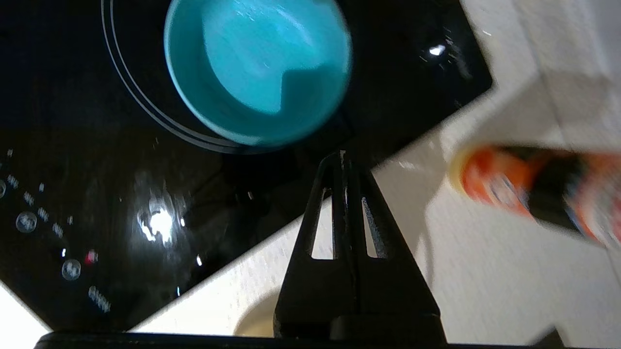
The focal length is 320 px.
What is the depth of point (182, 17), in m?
0.19
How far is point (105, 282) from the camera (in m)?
0.25
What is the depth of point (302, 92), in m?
0.24
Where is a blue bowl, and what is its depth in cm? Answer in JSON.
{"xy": [256, 68], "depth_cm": 23.9}
